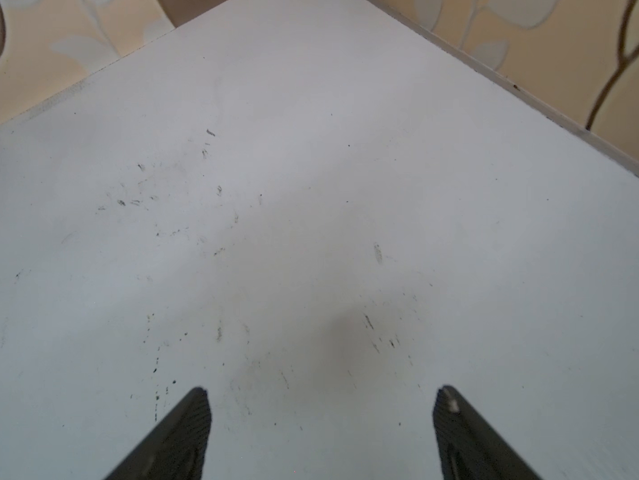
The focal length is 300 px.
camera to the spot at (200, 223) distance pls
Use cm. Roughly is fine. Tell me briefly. Seen from the camera, the spot at (200, 223) lies at a depth of 25 cm.
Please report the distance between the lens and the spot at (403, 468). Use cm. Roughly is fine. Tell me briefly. The depth of the spot at (403, 468) is 16 cm.
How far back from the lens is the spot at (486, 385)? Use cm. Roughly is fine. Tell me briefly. The distance from the camera to the spot at (486, 385) is 17 cm.
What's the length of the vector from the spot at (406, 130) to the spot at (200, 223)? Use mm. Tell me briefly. Going straight from the spot at (406, 130) to the spot at (200, 223) covers 194 mm.
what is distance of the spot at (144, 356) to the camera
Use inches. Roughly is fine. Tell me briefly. From where the picture was taken, the spot at (144, 356) is about 8 in away.
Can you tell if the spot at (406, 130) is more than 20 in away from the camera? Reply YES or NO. NO
